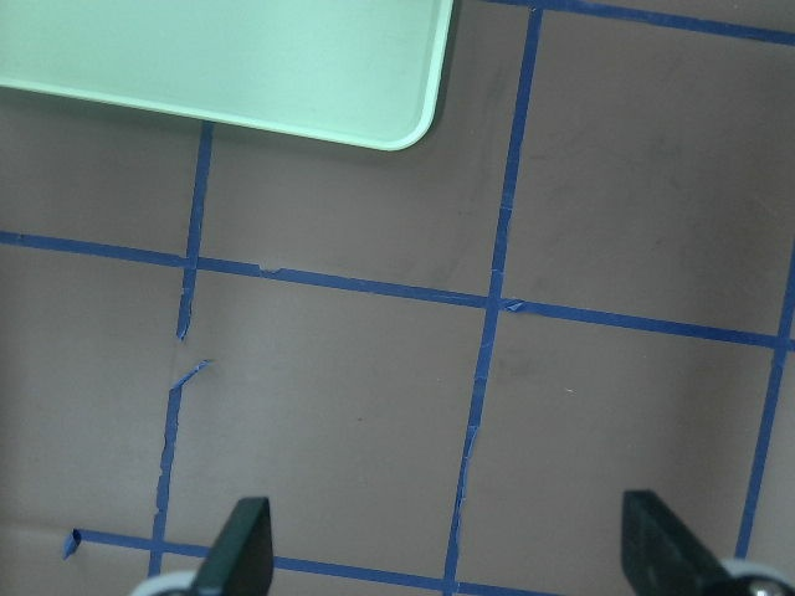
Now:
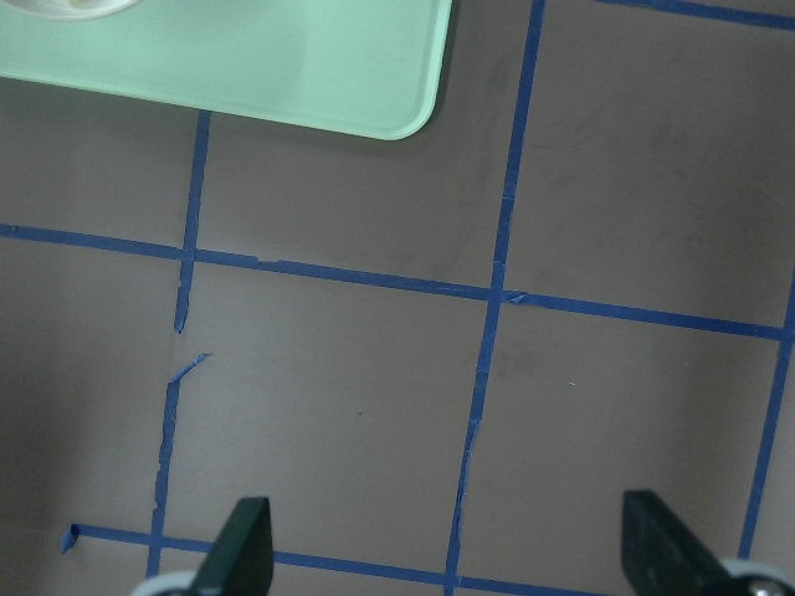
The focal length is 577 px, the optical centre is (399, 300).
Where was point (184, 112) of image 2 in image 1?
[187, 123]
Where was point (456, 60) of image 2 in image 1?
[454, 72]
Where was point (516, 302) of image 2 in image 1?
[513, 310]
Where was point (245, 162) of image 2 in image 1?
[247, 171]
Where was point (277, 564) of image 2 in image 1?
[277, 569]
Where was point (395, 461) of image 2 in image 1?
[394, 467]
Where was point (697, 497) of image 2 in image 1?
[693, 503]
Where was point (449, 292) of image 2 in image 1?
[447, 300]
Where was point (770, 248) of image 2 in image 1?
[764, 257]
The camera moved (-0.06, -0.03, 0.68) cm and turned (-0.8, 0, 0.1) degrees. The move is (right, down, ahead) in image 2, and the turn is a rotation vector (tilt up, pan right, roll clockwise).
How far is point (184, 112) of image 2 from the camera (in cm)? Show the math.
Match in image 1: (187, 123)
Lens distortion: small
Without the rotation = (187, 123) rotated by (0.8, 0, -0.1) degrees = (186, 115)
Shift in y = 115 - 112 = 3 px, too small to triangulate
Depth ≈ 44.4 cm
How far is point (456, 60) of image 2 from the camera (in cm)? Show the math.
Match in image 1: (454, 72)
Lens distortion: small
Without the rotation = (454, 72) rotated by (0.8, 0, -0.1) degrees = (454, 63)
Shift in y = 63 - 60 = 3 px, too small to triangulate
Depth ≈ 44.1 cm
